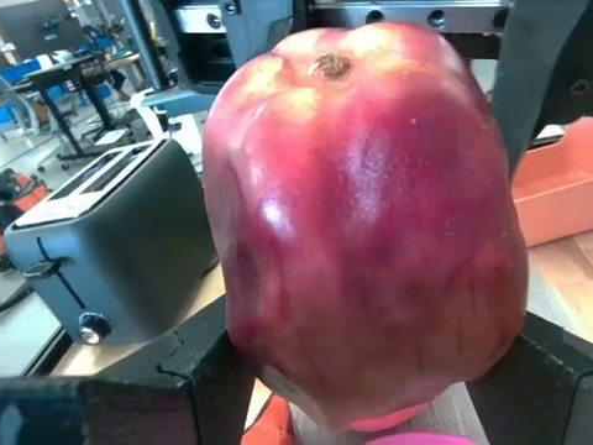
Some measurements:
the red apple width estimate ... 5 centimetres.
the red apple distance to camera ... 6 centimetres.
